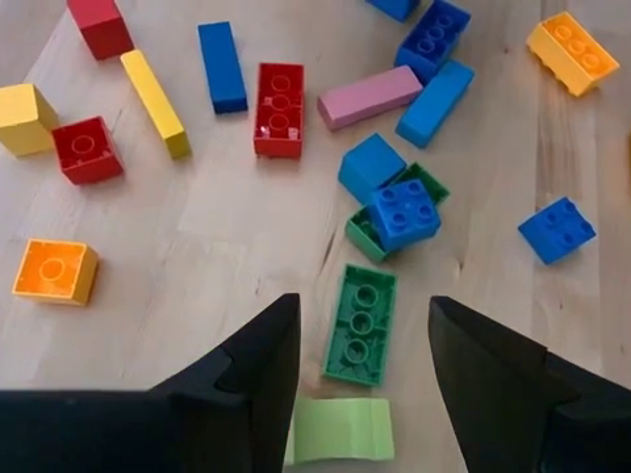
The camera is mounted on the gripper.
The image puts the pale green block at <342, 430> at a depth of 0.226 m.
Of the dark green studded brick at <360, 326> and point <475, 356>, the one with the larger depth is the dark green studded brick at <360, 326>.
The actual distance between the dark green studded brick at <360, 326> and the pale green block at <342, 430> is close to 0.056 m.
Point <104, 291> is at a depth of 0.254 m.
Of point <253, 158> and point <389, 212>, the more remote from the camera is point <253, 158>.
